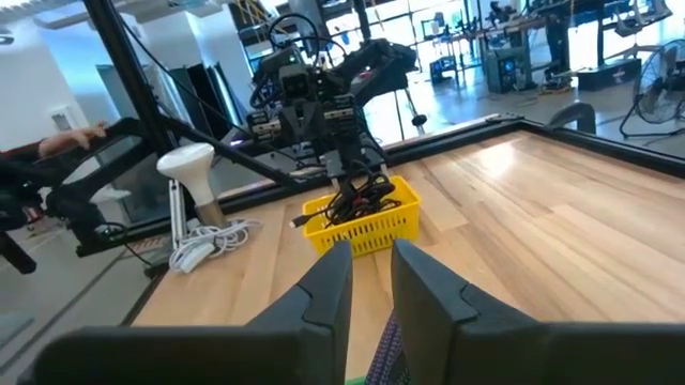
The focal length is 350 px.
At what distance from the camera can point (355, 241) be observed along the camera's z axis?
44.1 cm

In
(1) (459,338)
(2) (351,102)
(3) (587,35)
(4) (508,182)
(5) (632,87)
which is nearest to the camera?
(1) (459,338)

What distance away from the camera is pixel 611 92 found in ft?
11.601

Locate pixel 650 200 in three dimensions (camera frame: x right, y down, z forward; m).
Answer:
(0.359, 0.007, 0.399)

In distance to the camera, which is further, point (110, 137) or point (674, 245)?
point (110, 137)

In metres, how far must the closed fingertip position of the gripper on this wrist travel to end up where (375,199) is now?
0.351

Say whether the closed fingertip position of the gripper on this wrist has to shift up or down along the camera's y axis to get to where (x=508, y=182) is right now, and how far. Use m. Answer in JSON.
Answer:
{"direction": "up", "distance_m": 0.038}

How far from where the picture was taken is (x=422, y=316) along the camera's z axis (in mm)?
81

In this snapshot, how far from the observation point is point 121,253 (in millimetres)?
756

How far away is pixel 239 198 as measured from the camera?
795 mm

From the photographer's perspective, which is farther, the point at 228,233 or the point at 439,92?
the point at 439,92

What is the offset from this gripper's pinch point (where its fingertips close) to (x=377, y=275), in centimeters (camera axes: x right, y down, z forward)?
(3.4, 7.6, 30.0)

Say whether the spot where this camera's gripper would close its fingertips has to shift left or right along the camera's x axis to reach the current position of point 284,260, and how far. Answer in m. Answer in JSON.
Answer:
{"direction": "left", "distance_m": 0.090}

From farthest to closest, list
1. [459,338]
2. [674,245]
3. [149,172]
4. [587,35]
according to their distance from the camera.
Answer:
[587,35], [149,172], [674,245], [459,338]

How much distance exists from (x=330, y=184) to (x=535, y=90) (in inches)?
185.25

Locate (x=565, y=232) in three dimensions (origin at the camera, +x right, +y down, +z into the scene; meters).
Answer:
(0.254, 0.043, 0.388)

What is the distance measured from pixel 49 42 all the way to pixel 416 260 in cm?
593.5

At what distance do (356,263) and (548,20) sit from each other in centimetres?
497.3

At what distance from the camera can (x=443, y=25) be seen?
462.6 cm

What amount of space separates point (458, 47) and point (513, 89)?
950 mm

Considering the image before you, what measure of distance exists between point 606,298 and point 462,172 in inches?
13.69

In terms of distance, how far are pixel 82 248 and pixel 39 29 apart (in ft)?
17.029

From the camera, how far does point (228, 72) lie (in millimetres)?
5013

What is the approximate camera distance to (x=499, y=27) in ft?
14.652

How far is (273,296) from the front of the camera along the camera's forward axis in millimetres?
427

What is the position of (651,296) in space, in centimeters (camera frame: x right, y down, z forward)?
(25.5, 8.4, 28.3)

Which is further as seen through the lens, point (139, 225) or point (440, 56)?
point (440, 56)
